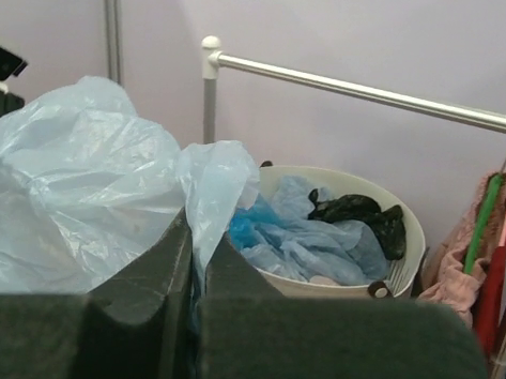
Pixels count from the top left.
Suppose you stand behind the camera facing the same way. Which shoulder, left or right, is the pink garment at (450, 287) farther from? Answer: left
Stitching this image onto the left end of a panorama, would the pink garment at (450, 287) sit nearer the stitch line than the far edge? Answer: yes
